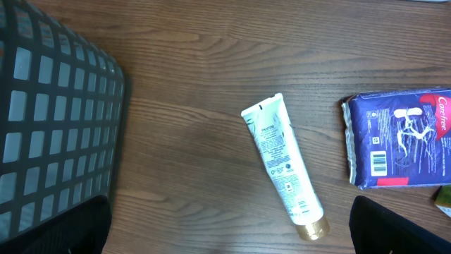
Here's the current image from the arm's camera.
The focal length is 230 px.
Reading the photo right to left like a line of Arabic text, do you come to the purple pack before or after the photo's centre?
Answer:
before
Pushing the white barcode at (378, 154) in a straight line until it touches the white tube: which way does the white barcode travel in the camera's view, right or left?
Answer:
left
Someone behind the camera is looking at the white tube. Which way should they turn their head to see the purple pack, right or left?
Answer:
right
